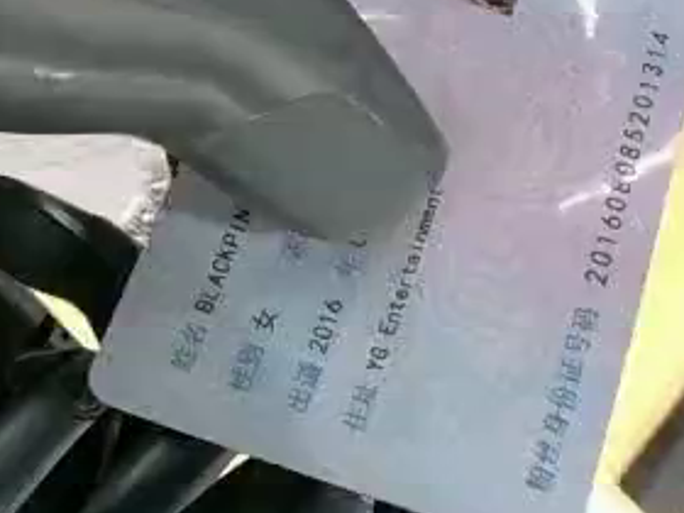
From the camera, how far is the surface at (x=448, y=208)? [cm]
12.8 cm.
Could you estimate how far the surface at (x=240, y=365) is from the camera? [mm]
125 mm.
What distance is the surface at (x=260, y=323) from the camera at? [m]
0.126 m.
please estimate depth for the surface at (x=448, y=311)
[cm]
12.7 cm.
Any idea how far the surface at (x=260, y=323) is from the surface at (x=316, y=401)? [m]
0.011 m.
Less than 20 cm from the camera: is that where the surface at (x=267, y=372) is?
Yes.
